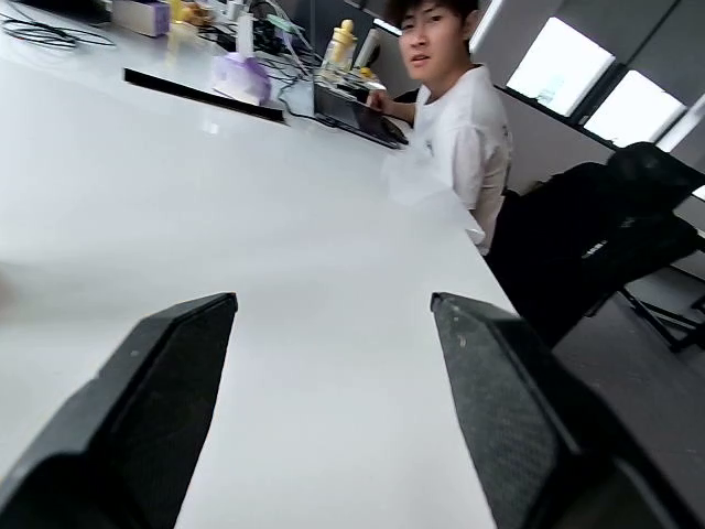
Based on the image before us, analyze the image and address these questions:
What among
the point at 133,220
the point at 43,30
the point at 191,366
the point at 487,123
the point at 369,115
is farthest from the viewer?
the point at 369,115

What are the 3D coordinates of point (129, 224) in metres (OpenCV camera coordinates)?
(-0.193, -0.053, 0.299)

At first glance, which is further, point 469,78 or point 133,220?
point 469,78

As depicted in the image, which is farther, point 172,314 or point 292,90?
point 292,90

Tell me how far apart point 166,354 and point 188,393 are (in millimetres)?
13

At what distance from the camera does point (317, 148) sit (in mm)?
627

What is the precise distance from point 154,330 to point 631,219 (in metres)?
1.242

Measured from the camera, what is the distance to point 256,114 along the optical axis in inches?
24.87

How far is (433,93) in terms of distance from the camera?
0.864m

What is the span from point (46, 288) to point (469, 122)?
0.792m

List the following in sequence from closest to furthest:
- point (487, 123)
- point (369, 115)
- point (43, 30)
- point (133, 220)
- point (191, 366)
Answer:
point (191, 366), point (133, 220), point (43, 30), point (487, 123), point (369, 115)

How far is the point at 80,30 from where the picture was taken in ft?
2.006

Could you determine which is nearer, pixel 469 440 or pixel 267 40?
pixel 469 440

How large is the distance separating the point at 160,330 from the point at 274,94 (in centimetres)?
83.2

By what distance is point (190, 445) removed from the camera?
2.90 inches

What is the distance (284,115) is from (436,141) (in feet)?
1.225

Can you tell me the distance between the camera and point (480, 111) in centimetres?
76.1

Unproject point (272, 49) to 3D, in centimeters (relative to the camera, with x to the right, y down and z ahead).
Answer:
(-23.6, -75.7, 108.1)

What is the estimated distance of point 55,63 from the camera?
47.7 centimetres

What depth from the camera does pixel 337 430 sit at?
23.0cm

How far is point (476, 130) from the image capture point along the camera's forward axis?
2.426ft

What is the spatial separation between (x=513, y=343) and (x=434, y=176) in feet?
2.647

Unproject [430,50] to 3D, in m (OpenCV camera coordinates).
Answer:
(0.199, -0.550, 0.790)
